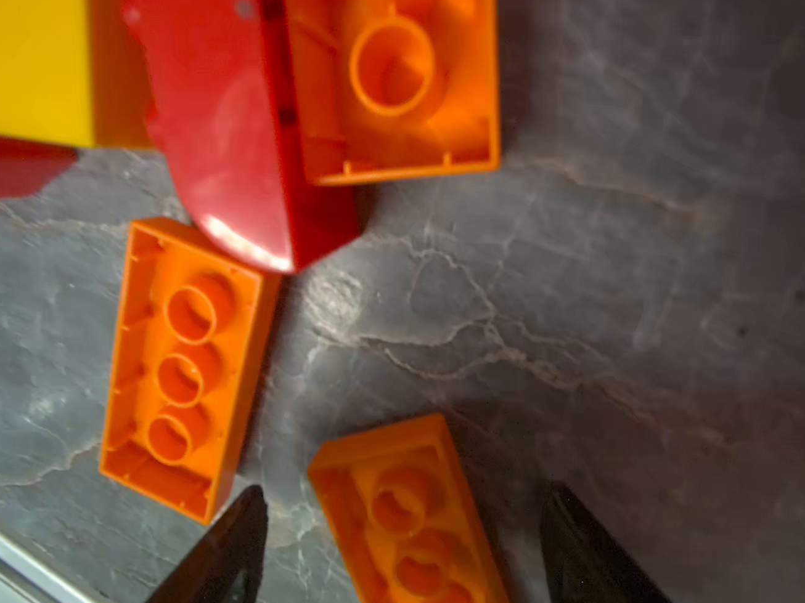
- Which side edge of the frame is the red lego at 203,10 closest to: left or right?
A: right
B: left
- B
- Suppose a depth sensor read the long orange lego at 388,477 as exactly as far away as the red lego at 203,10, and the reading for the red lego at 203,10 was accurate. Was the reading for the long orange lego at 388,477 too low or too high?
A: too high
B: too low
- B
- If this photo were flipped top-to-bottom, on which side of centre would the red lego at 203,10 be: right or left?
A: left
B: right
- A
- Is the claim 'the long orange lego at 388,477 is nearer the camera than the red lego at 203,10' false?
A: yes
B: no
- A
